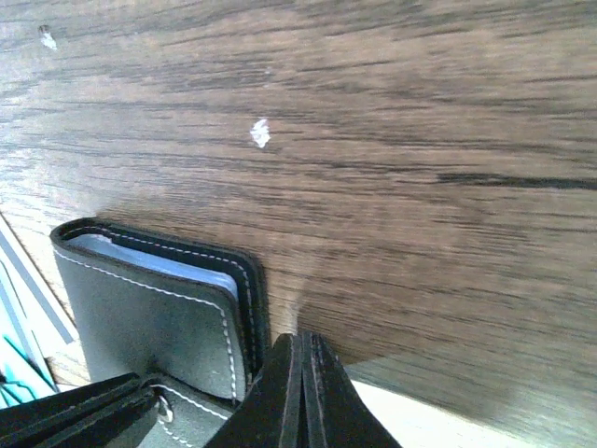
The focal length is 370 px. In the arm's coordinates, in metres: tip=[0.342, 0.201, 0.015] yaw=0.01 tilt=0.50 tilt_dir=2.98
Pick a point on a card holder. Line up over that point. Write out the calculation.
Card holder: at (171, 305)
Spot straight below the gripper: (307, 349)
Error right in the image ≈ -0.030 m
Error up in the image ≈ 0.014 m
Image right, in the arm's axes = (cos(yaw), sin(yaw)) = (cos(0.01), sin(0.01)) = (1.000, 0.010)
Image up, in the arm's axes = (-sin(yaw), cos(yaw)) = (-0.010, 1.000)
Move = error right × image right + error up × image up = -0.030 × (1.000, 0.010) + 0.014 × (-0.010, 1.000) = (-0.030, 0.014) m
Target = tip + move = (0.342, 0.201) + (-0.030, 0.014) = (0.312, 0.215) m
Length of the move = √((-0.030)² + 0.014²) = 0.033 m
Lined up to begin with (within 0.02 m)? 0.033 ≥ 0.02, so no
